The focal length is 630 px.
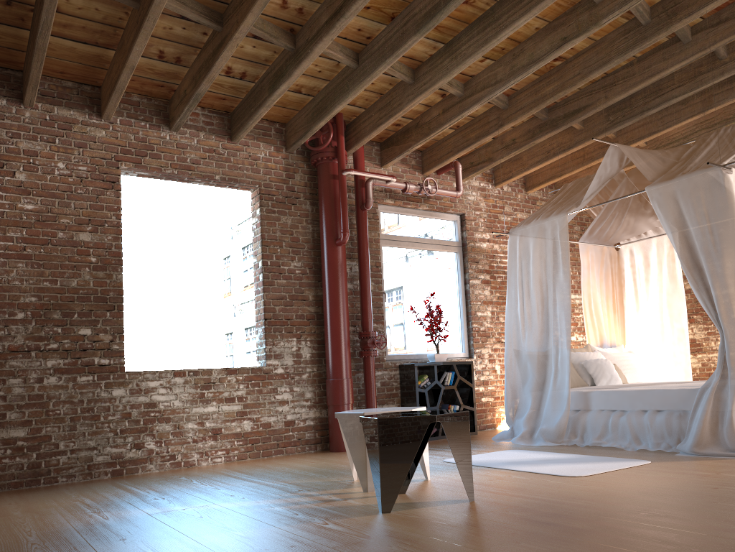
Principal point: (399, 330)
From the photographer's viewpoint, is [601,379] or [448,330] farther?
[448,330]

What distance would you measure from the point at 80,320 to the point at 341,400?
8.01 feet

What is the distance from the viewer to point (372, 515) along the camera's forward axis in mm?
3212

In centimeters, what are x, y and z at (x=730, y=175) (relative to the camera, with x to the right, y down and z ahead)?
(242, -113, 463)

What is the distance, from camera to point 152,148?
18.9ft

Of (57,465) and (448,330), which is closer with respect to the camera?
(57,465)

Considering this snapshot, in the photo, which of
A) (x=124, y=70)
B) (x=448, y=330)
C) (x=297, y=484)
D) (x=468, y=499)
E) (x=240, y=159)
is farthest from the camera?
(x=448, y=330)

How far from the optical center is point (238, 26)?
4.43m

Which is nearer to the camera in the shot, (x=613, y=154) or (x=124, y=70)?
(x=124, y=70)

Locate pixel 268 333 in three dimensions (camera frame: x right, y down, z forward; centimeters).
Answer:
(-129, 2, 623)

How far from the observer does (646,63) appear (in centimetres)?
575

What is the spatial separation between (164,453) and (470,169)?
186 inches

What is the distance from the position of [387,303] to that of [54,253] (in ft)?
11.0

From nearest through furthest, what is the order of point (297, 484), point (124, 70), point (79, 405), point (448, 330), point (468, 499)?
point (468, 499) < point (297, 484) < point (124, 70) < point (79, 405) < point (448, 330)

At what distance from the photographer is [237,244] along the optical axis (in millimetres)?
35831

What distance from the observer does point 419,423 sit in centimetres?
325

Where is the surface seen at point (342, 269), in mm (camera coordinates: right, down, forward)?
(-574, -625, 6428)

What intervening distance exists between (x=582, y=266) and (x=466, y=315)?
1.53 meters

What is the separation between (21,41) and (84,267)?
1754 millimetres

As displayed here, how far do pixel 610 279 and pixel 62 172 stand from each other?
5731 mm

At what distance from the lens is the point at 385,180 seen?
6.73m

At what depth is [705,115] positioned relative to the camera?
7.11 m

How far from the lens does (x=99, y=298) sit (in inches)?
212
